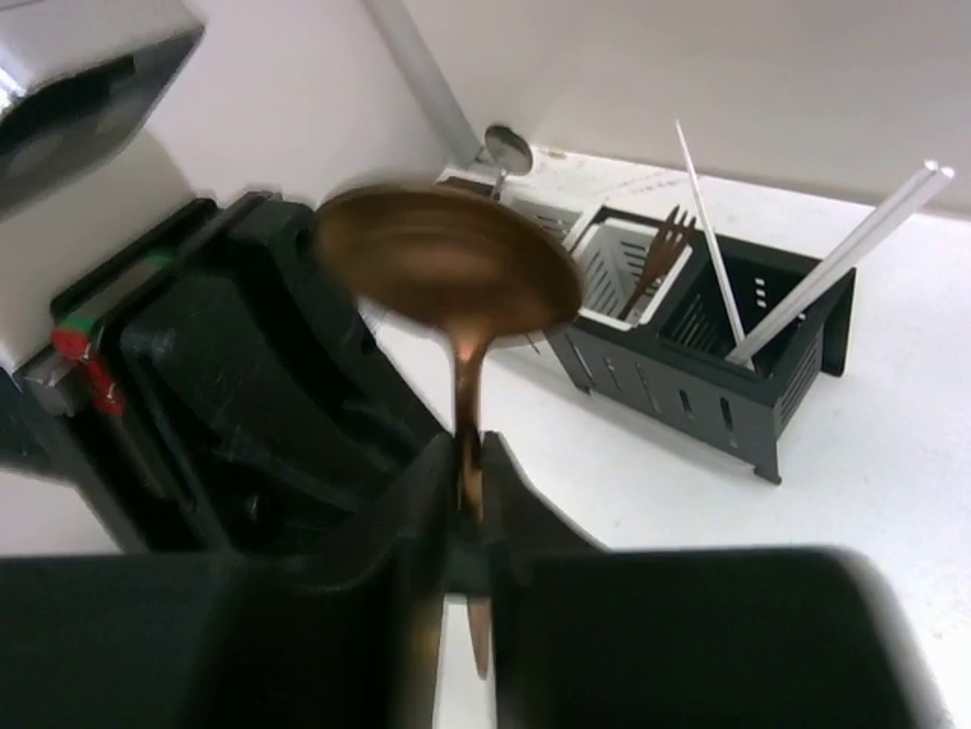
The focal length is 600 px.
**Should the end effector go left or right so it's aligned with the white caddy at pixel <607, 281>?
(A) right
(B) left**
(A)

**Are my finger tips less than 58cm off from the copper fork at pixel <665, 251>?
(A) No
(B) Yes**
(B)

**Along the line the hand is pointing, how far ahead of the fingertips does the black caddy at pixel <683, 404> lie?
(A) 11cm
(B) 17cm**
(B)

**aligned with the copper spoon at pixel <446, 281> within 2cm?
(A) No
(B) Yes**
(A)

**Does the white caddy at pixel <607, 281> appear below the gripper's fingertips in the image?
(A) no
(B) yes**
(A)

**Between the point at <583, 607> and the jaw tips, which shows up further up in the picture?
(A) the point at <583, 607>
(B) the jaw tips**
(B)

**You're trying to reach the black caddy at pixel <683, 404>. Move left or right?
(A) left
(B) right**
(B)

